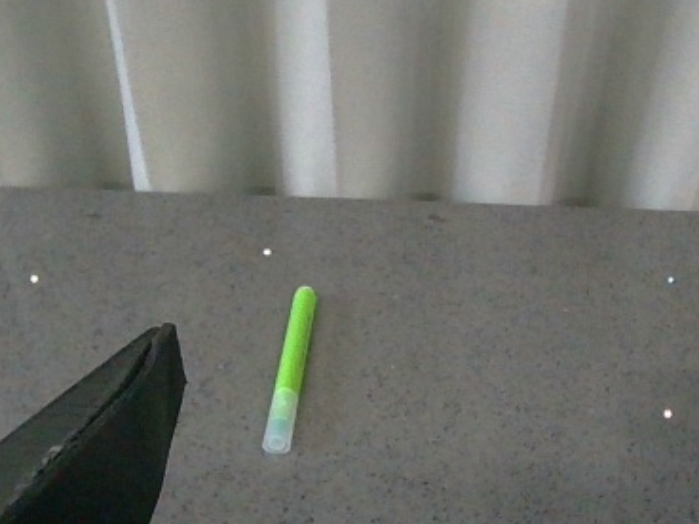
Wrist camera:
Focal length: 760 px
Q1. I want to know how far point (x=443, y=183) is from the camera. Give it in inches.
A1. It's 26in away.

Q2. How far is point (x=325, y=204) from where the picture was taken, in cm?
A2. Maybe 65cm.

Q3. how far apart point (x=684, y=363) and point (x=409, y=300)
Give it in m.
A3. Just about 0.19m.

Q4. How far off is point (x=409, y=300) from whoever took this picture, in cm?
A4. Around 54cm.

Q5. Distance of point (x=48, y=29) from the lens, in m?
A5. The camera is 0.61m from point (x=48, y=29).

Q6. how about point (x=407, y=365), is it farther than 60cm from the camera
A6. No.

